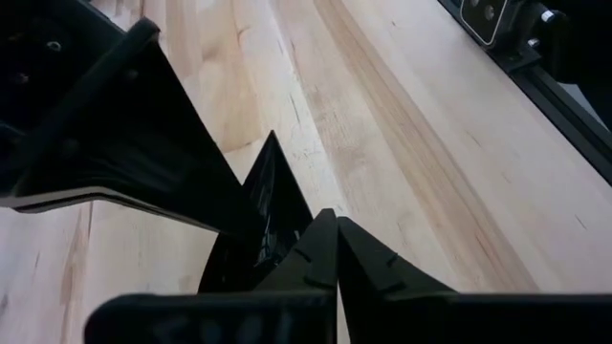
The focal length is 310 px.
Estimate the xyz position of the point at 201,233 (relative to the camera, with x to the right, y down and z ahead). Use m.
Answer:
(-0.082, 0.045, 0.236)

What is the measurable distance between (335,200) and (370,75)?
0.114 metres

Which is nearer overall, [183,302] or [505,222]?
[183,302]

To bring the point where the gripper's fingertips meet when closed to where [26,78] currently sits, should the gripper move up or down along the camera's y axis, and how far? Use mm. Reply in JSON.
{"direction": "up", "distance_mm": 41}

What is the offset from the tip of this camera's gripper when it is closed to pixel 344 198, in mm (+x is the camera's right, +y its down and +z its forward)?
(15, -3, 104)

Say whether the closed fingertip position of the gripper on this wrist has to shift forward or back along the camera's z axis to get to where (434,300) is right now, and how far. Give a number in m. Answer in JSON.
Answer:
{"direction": "back", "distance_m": 0.069}

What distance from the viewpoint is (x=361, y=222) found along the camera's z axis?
203 mm

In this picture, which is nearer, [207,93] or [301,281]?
[301,281]

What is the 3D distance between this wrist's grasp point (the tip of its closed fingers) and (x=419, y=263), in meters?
0.096

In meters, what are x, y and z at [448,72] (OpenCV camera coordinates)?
(0.107, -0.078, 0.235)

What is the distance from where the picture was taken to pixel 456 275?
6.79 inches

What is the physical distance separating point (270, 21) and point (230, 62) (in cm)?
6.4

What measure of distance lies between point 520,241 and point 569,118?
0.287 ft

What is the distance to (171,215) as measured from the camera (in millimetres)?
103

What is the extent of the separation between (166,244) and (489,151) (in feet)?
0.794

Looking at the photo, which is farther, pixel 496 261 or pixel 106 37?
pixel 496 261

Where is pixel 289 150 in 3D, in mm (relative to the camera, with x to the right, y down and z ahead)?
(-16, -19, 247)

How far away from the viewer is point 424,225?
190 millimetres

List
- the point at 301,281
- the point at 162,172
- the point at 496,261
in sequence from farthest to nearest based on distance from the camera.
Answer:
the point at 496,261, the point at 162,172, the point at 301,281

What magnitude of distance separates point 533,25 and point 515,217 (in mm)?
121

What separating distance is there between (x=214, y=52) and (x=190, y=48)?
0.125 ft

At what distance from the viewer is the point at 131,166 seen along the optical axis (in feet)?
0.294

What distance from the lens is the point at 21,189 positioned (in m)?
0.073

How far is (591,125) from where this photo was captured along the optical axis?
0.608 ft

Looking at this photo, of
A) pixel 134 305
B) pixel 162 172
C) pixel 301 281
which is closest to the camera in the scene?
pixel 134 305

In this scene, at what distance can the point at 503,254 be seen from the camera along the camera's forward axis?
0.170 m

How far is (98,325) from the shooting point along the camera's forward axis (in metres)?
0.036
